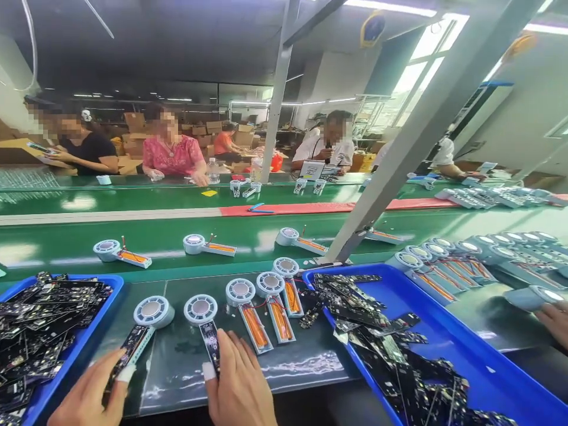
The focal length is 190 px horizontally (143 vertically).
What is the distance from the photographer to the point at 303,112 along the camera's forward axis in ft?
16.897

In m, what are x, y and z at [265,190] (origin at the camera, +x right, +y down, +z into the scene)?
(-0.107, -0.166, 1.036)

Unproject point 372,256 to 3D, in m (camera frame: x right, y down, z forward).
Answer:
(0.243, 0.168, 0.625)

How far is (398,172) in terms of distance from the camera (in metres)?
0.377

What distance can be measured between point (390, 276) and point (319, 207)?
17.42 inches

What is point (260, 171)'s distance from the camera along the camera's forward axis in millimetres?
1072

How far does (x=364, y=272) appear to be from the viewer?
548 millimetres

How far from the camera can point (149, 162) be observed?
1.025 metres

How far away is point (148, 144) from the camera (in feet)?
3.176

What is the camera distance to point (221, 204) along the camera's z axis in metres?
1.074

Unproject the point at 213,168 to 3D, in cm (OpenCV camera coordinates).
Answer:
(-121.6, -103.9, 303.2)

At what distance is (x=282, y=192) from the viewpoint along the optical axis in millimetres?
1104

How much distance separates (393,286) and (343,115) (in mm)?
1327

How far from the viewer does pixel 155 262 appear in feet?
1.439
